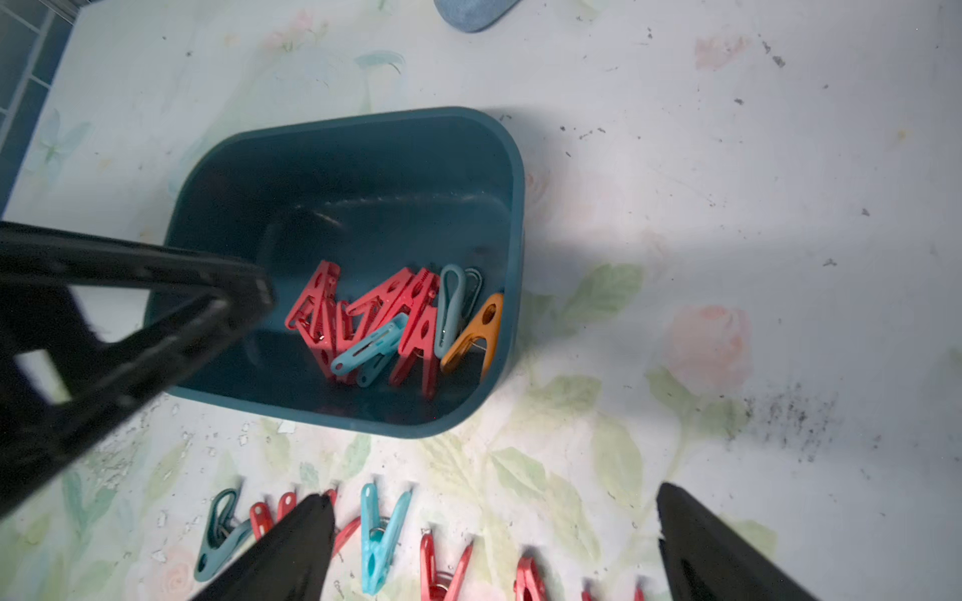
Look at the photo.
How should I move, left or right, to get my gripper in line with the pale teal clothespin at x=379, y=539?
left
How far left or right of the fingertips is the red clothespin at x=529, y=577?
right: 0.9 inches
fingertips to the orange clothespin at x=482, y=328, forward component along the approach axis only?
4.6 inches
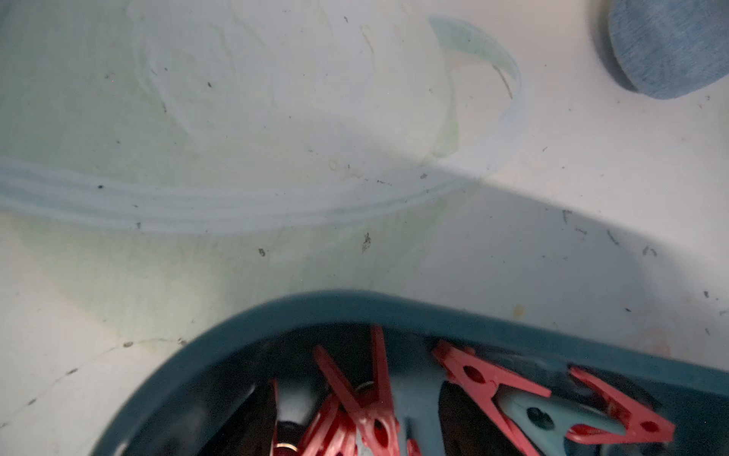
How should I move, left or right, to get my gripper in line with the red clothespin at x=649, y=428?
right
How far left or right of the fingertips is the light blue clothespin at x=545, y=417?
right: 3.4 inches
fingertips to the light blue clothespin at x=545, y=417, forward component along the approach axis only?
0.3 inches
